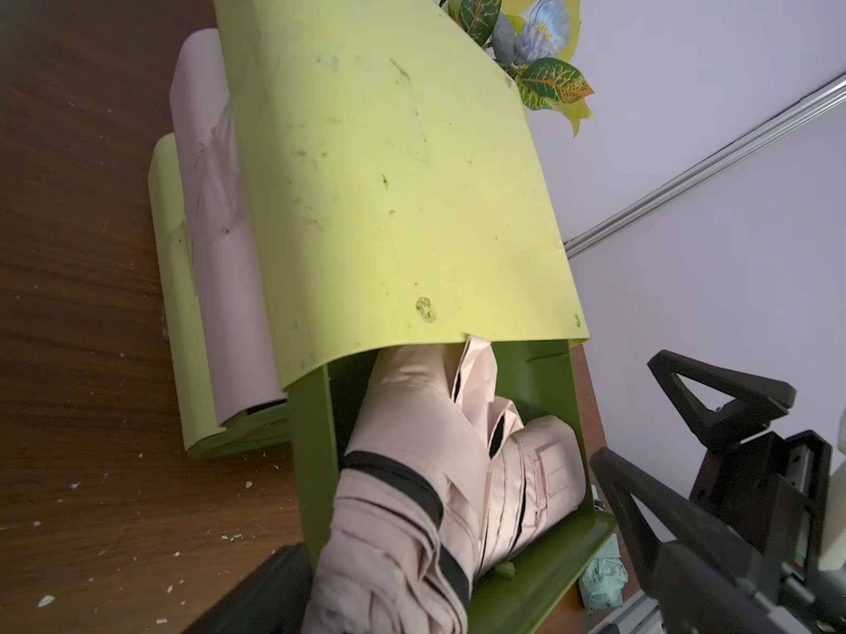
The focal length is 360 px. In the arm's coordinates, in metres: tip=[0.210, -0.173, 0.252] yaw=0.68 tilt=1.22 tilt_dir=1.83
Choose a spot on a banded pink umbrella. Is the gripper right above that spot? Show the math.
Banded pink umbrella: at (405, 501)
Where the gripper would land: (428, 558)
Error right in the image ~ -0.009 m
Error up in the image ~ 0.013 m
Image right, in the arm's axes = (cos(yaw), sin(yaw)) = (cos(0.68), sin(0.68)) = (0.778, 0.629)
Image up, in the arm's axes = (-sin(yaw), cos(yaw)) = (-0.629, 0.778)
Move = error right * image right + error up * image up = -0.009 * (0.778, 0.629) + 0.013 * (-0.629, 0.778) = (-0.015, 0.004) m
Goal = tip + move = (0.210, -0.173) + (-0.015, 0.004) = (0.195, -0.169) m
Length of the move = sqrt((-0.015)**2 + 0.004**2) = 0.016 m
Lined up (within 0.02 m)? 0.016 < 0.02, so yes
